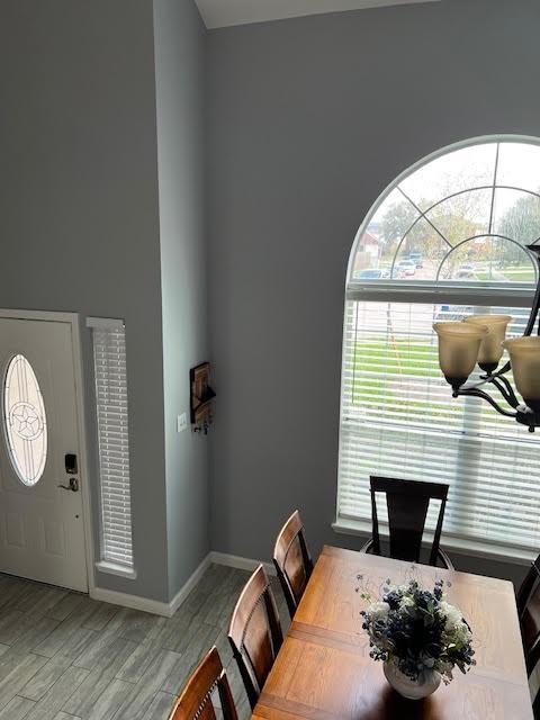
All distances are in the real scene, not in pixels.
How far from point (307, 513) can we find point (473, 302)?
1.90m

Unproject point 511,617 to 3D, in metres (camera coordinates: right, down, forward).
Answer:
(1.12, 1.19, 2.44)

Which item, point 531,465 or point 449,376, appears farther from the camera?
point 531,465

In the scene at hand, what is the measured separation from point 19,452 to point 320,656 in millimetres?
2705

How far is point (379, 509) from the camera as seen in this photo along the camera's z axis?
3.76m

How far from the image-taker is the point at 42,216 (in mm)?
3408

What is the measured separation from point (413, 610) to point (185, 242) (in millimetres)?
2565

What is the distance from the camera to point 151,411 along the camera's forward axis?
3400mm

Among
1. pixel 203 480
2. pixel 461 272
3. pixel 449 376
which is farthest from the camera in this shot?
pixel 203 480

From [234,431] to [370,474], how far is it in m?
1.05

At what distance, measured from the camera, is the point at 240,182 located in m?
3.63

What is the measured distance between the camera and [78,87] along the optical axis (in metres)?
3.17

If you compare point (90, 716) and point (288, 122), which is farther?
point (288, 122)

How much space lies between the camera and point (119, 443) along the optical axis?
3.56m

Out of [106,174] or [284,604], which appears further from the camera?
[284,604]

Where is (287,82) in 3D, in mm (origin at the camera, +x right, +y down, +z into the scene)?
(113, -1796, 3402)

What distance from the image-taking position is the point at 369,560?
288cm

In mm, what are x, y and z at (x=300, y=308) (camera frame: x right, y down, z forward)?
(215, -356, 3648)

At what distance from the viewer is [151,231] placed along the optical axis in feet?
10.4

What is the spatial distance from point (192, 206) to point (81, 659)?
9.74 ft

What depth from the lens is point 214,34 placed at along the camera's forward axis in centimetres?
351

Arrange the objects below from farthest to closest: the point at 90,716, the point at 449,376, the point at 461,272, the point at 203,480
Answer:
the point at 203,480, the point at 461,272, the point at 90,716, the point at 449,376

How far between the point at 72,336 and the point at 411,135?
98.7 inches
